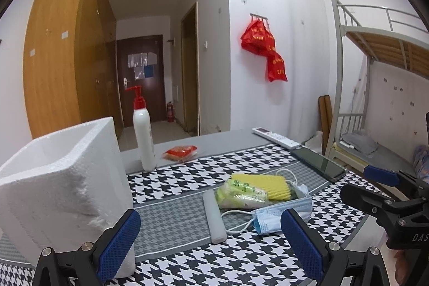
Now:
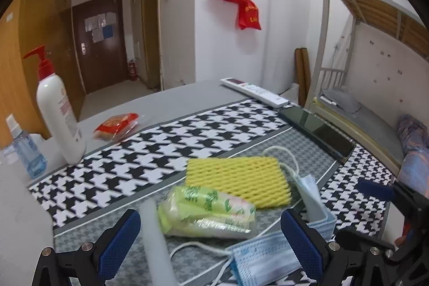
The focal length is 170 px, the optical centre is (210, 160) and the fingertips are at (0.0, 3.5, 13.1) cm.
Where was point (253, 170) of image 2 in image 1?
[268, 180]
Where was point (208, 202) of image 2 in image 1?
[244, 187]
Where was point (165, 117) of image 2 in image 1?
[214, 151]
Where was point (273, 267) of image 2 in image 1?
[277, 222]
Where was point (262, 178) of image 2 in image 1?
[273, 184]
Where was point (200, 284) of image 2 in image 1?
[236, 229]
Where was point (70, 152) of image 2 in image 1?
[149, 163]
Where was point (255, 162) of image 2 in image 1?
[270, 177]
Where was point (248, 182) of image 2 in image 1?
[265, 185]
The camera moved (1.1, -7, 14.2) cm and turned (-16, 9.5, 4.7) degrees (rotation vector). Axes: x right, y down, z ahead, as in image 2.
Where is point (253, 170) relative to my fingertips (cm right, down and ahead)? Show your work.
Same point in image 1: (268, 180)
Lens distortion: small
With the camera's turn undone = (268, 180) rotated by (16, -9.5, -4.7) degrees = (238, 129)
Shift in y = 129 − 170 = -41 px
Pixels from centre = 129 − 160 = -31 px
Depth = (focal length × move down − pixels from centre × move ahead) / shift = (170 × (-7) − (-31) × 14.2) / (-41) = (-1190 − (-440.2)) / (-41) = -749.8 / (-41) = 18.3 cm
Right of the camera = (x − centre x) × depth / focal length = (253 − 210) × 18.3 / 170 = 4.6 cm
Down from the camera = (y − centre y) × depth / focal length = (170 − 160) × 18.3 / 170 = 1.1 cm
Offset = (right, down, depth) − fingertips = (4.6, 1.1, 18.3) − (0.0, 3.5, 13.1) = (4.6, -2.4, 5.2) cm
Between the fingers? no
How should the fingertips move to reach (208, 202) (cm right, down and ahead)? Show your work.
Same point in image 1: (244, 187)
Lens distortion: small
With the camera's turn undone = (244, 187) rotated by (16, -9.5, -4.7) degrees = (215, 137)
Shift in y = 137 − 202 = -65 px
Pixels from centre = 137 − 160 = -23 px
Depth = (focal length × move down − pixels from centre × move ahead) / shift = (170 × (-7) − (-23) × 14.2) / (-65) = (-1190 − (-326.6)) / (-65) = -863.4 / (-65) = 13.3 cm
Right of the camera = (x − centre x) × depth / focal length = (208 − 210) × 13.3 / 170 = -0.2 cm
Down from the camera = (y − centre y) × depth / focal length = (202 − 160) × 13.3 / 170 = 3.3 cm
Offset = (right, down, depth) − fingertips = (-0.2, 3.3, 13.3) − (0.0, 3.5, 13.1) = (-0.2, -0.2, 0.2) cm
Between the fingers? yes
